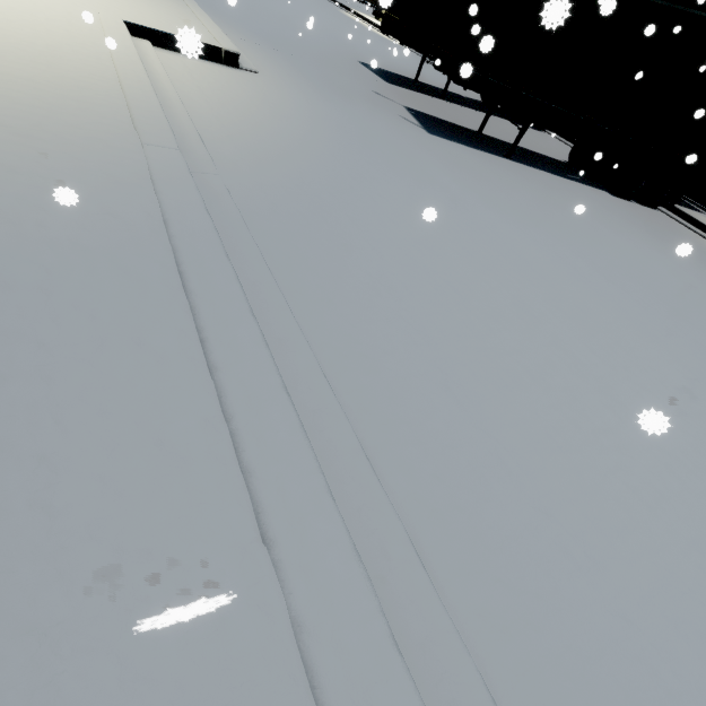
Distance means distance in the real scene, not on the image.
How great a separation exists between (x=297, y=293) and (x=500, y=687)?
2824mm

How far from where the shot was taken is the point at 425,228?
495cm

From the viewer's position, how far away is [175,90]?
5.28 metres

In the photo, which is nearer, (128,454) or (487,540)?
(128,454)

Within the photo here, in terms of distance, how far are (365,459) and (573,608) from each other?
1.43 meters

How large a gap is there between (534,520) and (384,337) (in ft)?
5.64

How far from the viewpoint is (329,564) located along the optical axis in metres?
1.53

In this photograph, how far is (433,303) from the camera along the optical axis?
374 centimetres

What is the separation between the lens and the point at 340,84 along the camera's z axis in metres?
9.61

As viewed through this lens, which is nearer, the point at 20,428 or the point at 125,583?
the point at 125,583

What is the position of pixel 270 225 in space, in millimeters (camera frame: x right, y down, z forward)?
(-855, -1322, 3766)

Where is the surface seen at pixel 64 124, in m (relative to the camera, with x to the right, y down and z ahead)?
(-2.60, -2.06, 3.30)

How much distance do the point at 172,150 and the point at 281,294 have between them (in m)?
2.02

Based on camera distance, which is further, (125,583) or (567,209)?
(567,209)

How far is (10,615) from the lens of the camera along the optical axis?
1.17 meters

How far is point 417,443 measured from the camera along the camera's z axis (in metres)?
2.48

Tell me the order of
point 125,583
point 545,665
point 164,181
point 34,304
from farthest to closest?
point 164,181 → point 34,304 → point 545,665 → point 125,583

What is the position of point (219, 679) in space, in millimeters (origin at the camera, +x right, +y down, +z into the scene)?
(-451, 1105, 1216)

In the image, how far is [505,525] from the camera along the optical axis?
88.6 inches

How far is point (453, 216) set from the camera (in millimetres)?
5624

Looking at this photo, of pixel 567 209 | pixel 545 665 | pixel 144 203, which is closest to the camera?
pixel 545 665

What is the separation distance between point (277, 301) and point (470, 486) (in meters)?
1.95

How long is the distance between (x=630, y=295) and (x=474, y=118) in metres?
10.4
